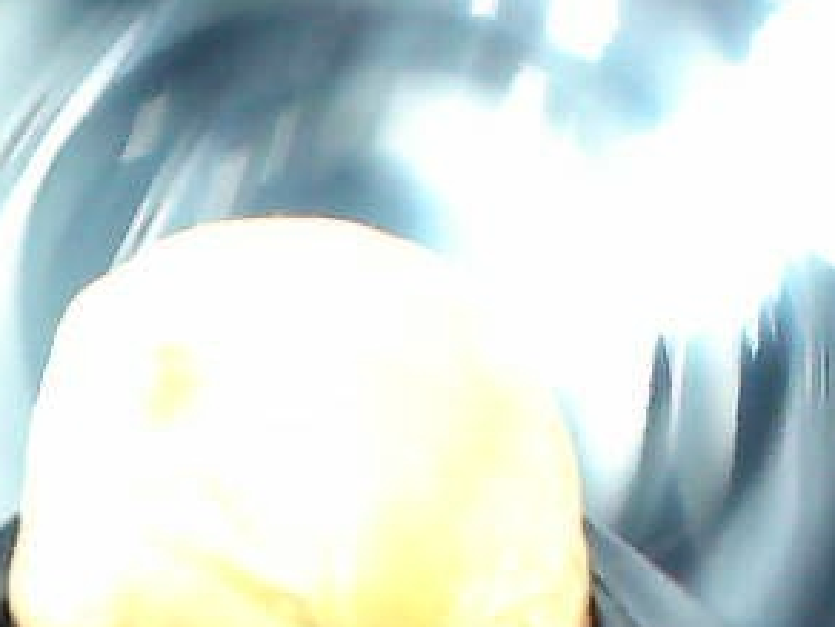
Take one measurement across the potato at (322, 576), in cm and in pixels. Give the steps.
True size ≈ 4.7 cm
Edges: (12, 576), (587, 576)
Size in pixels = 587 - 12 = 575 px
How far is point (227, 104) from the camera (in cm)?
31.2
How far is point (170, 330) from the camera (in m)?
0.107
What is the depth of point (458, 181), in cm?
31.2
